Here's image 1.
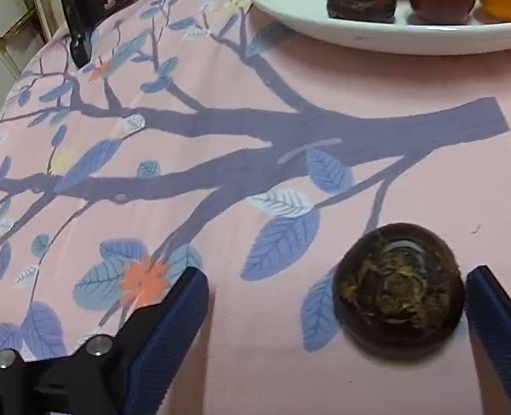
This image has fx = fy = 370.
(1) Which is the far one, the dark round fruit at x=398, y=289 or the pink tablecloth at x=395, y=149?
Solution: the pink tablecloth
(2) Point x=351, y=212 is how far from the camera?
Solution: 139 mm
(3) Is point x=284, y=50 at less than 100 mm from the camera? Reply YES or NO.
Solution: NO
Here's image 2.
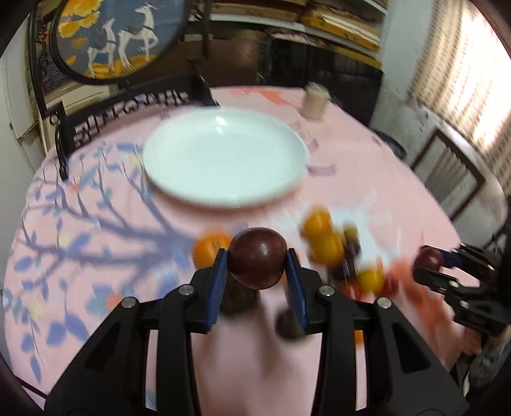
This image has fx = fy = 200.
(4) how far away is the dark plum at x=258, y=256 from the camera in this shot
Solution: 108 mm
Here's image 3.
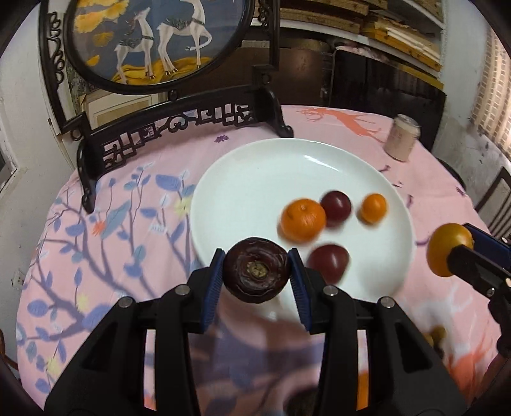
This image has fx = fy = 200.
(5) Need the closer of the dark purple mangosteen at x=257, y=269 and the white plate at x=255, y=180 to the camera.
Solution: the dark purple mangosteen
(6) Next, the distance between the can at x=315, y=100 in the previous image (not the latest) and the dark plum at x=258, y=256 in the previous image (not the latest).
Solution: 449 mm
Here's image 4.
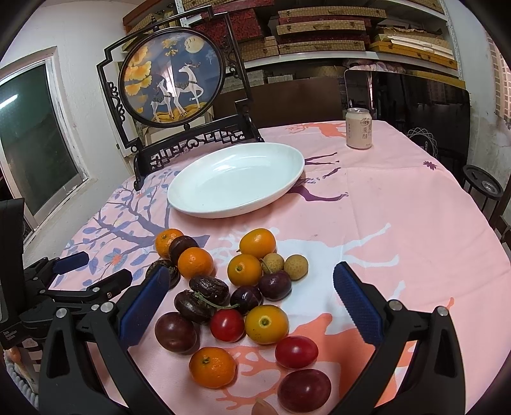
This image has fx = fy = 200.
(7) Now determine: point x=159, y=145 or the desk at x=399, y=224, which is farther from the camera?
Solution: point x=159, y=145
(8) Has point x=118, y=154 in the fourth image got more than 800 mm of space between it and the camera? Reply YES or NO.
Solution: YES
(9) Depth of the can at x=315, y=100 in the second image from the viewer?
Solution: 424 mm
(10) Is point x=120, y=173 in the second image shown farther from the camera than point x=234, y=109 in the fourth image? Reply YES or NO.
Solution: NO
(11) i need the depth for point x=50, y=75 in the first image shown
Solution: 343 mm
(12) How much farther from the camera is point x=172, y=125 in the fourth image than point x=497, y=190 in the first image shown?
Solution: 365 mm
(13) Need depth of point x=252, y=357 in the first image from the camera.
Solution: 122 mm
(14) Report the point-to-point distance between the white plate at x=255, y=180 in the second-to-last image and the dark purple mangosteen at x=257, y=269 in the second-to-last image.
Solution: 165 mm
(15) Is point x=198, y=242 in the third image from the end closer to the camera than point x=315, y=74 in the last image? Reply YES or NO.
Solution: YES
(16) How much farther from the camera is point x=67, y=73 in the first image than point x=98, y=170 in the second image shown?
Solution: 72 mm
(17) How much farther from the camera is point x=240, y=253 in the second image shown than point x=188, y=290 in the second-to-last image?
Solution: 35 mm
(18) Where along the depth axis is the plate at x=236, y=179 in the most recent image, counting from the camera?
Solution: 379 mm
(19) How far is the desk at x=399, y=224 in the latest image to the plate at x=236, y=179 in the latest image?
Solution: 293 mm
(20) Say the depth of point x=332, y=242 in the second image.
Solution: 197 mm
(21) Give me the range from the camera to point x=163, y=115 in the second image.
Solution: 396 mm
